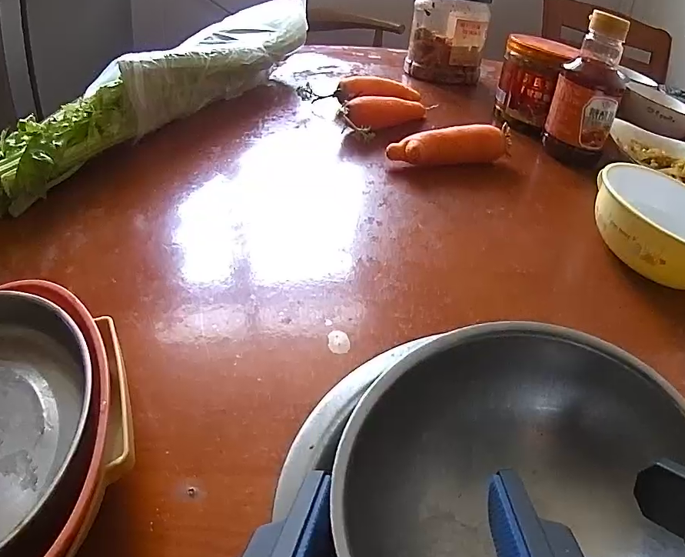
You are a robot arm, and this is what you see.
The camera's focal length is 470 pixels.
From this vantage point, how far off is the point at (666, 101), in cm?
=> 51.6 centimetres or so.
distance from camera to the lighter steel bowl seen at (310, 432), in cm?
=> Maybe 12.2 centimetres.
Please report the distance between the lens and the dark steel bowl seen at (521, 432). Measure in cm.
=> 13.9 centimetres or so.
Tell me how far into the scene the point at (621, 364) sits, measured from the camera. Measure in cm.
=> 13.0 centimetres or so.
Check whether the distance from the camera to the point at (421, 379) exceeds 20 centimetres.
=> No
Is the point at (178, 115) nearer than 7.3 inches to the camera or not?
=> No
